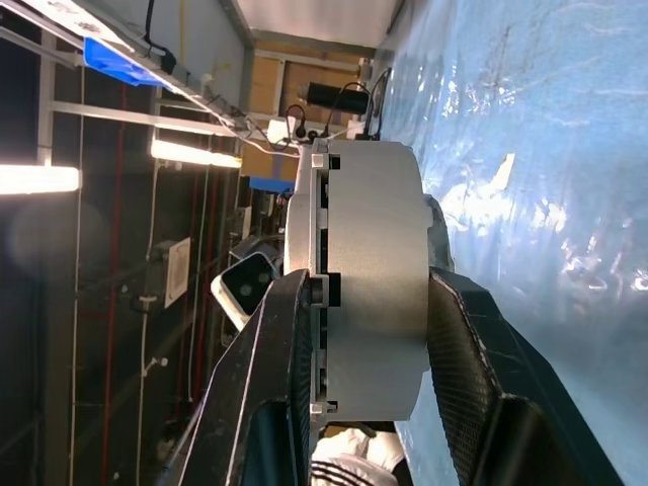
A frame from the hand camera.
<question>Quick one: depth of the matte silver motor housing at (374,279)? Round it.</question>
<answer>9 centimetres</answer>
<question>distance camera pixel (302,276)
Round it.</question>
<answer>9 centimetres</answer>
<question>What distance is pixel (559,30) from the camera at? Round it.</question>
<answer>20 centimetres</answer>
